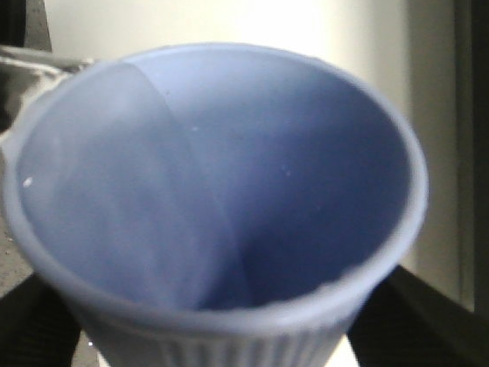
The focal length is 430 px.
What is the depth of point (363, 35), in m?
0.31
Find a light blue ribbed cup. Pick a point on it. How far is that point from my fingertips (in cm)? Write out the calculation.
Where the fingertips would meet: pixel (219, 272), depth ≈ 11.7 cm
Light blue ribbed cup: pixel (229, 257), depth ≈ 16.6 cm
Forward = object depth - fingertip depth = 16.6 - 11.7 = 4.9 cm
Right of the fingertips ≈ 0.4 cm
Down from the fingertips ≈ 0.7 cm
Distance = sqrt(forward^2 + right^2 + down^2) = sqrt(4.9^2 + 0.4^2 + 0.7^2) = 5.0 cm
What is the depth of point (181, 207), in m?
0.15
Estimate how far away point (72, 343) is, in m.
0.10
